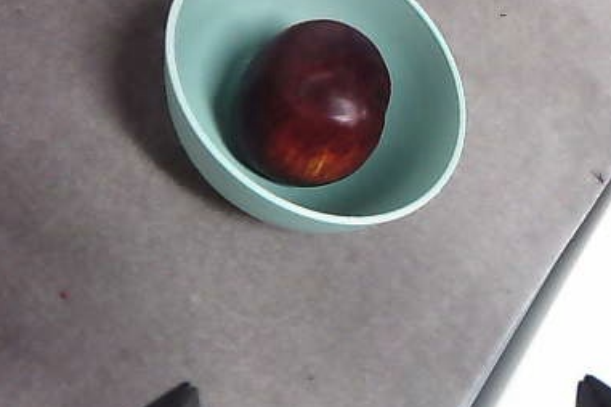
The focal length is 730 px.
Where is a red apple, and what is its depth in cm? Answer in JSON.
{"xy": [316, 87], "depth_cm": 26.4}
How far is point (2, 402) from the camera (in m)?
0.235
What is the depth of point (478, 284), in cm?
34.1
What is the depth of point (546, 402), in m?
0.334
